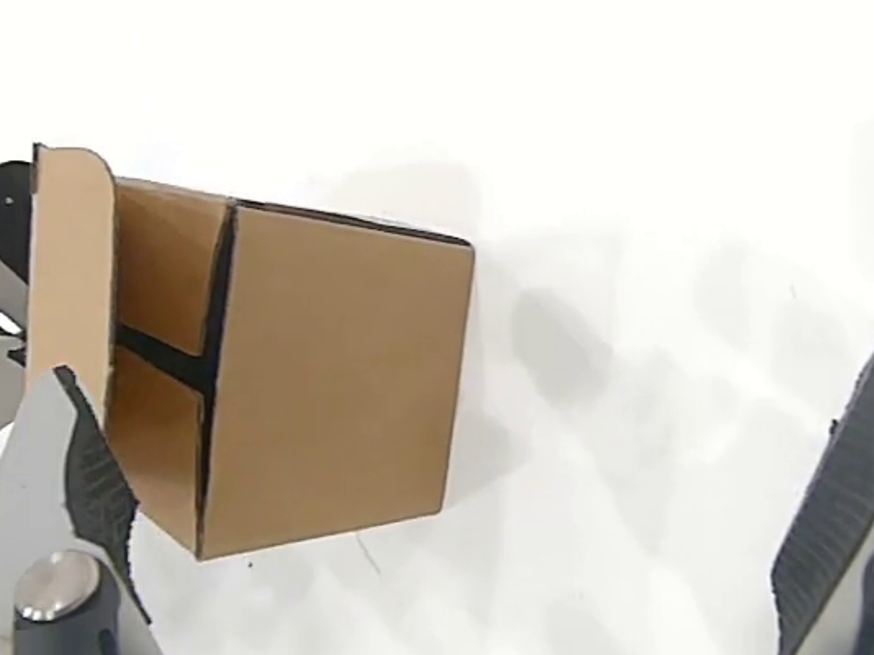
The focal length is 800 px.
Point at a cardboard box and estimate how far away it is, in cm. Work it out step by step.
Pixel: (269, 364)
Endpoints: (208, 556), (257, 203)
Size in the image = √((257 − 208)² + (556 − 203)²) = 356 px
True size ≈ 8.2 cm
Depth = focal length × true size ÷ size in the image = 800 × 8.2 ÷ 356 = 18.4 cm
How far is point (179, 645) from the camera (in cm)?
33.4
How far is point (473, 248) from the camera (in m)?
0.236
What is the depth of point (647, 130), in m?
0.201
